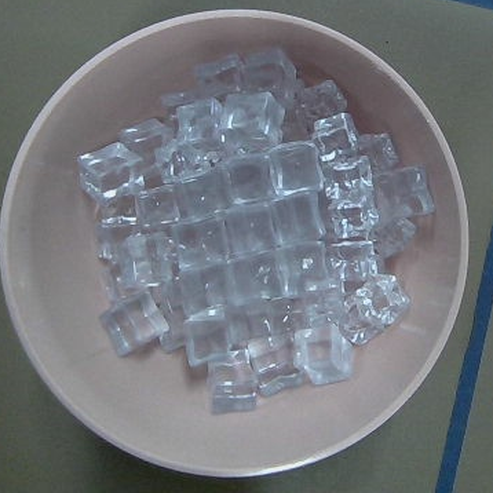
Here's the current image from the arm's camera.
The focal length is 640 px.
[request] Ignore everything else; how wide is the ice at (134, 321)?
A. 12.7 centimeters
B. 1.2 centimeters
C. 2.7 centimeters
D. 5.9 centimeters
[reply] C
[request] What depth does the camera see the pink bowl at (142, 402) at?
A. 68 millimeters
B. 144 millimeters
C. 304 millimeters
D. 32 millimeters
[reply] C
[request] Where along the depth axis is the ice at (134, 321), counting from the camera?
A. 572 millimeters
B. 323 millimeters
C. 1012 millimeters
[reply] B
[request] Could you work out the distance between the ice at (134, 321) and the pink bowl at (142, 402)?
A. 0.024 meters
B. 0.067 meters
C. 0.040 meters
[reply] C
